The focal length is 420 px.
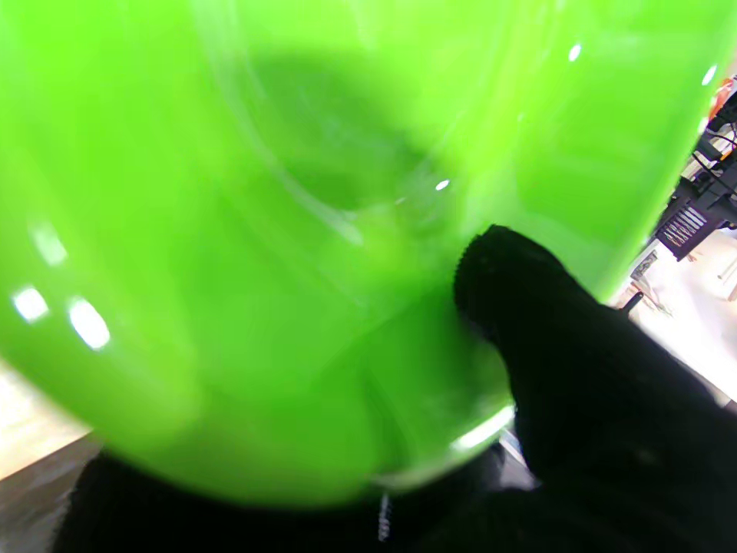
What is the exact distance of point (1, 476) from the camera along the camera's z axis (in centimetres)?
15.5

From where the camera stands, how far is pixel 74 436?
0.559ft

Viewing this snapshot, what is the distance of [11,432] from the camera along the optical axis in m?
0.14

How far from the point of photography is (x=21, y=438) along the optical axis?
0.15 m

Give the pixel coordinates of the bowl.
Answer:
(238, 231)
